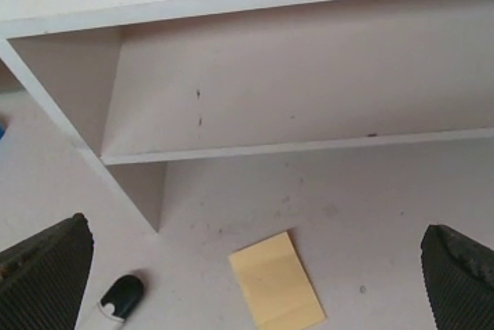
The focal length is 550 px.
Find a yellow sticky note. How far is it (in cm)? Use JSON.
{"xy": [278, 290], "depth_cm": 42.4}
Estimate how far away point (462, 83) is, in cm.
35.3
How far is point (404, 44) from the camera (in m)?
0.376
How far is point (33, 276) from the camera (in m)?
0.113
